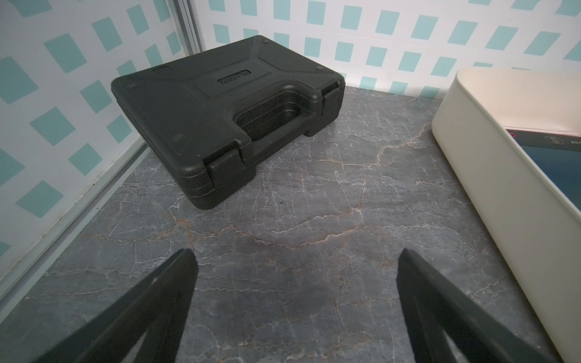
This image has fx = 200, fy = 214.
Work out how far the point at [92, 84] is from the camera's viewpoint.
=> 25.7 cm.
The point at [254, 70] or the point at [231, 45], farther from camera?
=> The point at [231, 45].
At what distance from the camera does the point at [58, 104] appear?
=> 22.8 cm.
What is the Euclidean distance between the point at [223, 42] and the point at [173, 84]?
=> 21.8 cm.
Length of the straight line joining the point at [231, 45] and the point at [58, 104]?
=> 23.0 cm.
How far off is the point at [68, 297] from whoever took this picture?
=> 16.1 cm.
